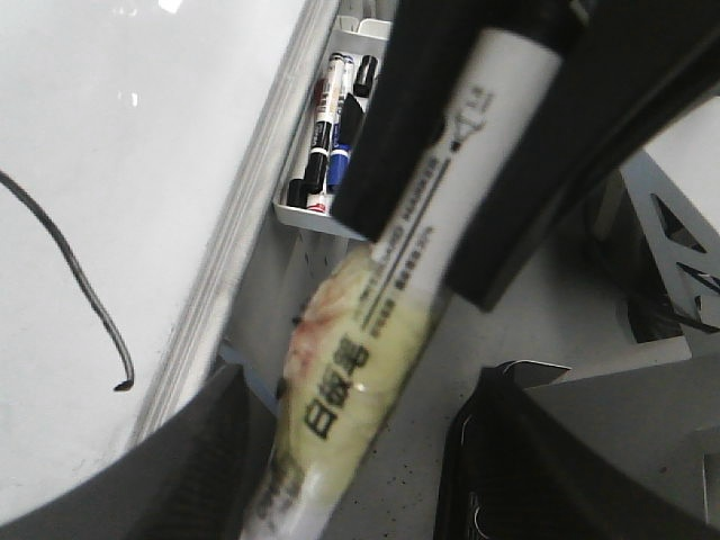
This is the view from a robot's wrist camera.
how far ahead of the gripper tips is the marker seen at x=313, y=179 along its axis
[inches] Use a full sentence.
In the pointing direction, the distance still to close between the jaws and the marker seen at x=313, y=179 is 13.1 inches.
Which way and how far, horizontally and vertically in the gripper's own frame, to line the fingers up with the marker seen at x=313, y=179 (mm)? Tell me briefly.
Shift 32 millimeters to the left and 31 millimeters down.
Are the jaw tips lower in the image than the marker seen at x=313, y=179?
Yes.
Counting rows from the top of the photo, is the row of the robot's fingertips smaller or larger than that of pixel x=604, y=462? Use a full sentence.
The row number is smaller for the robot's fingertips.
